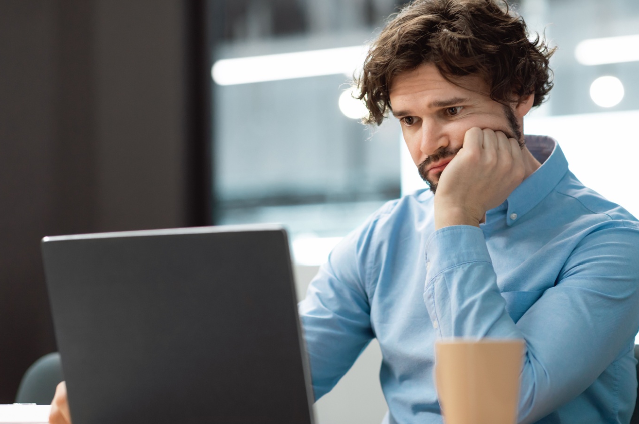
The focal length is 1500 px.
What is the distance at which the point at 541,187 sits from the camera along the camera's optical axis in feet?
8.59

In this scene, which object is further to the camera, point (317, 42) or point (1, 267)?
point (317, 42)

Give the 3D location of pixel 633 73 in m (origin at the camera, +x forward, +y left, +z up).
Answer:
(6.46, -1.35, 0.59)

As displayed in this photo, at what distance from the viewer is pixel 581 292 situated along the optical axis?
85.5 inches

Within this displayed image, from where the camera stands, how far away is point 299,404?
1.47 metres

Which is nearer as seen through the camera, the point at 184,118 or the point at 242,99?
the point at 184,118

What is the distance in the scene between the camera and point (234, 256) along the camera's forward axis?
1.46 metres

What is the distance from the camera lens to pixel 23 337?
13.8ft

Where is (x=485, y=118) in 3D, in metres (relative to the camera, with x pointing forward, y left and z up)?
(2.69, -0.30, 0.17)

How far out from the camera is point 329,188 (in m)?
6.90

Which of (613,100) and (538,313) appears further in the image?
(613,100)

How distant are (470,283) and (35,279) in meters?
2.42

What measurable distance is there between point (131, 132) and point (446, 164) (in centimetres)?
243

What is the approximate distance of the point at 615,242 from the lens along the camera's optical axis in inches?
92.5

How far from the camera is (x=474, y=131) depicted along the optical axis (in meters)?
2.59

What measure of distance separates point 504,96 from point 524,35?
0.97ft

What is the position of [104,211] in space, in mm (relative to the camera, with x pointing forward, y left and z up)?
(4702, 671, 3)

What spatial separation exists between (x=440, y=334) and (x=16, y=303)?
2.26 m

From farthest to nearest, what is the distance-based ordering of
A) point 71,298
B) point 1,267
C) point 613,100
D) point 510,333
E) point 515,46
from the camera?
point 613,100, point 1,267, point 515,46, point 510,333, point 71,298

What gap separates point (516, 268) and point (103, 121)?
2.49 m

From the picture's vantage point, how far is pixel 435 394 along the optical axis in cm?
251

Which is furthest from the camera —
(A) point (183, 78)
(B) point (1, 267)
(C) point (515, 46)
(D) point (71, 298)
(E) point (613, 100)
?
(E) point (613, 100)

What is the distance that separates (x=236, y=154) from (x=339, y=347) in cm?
426
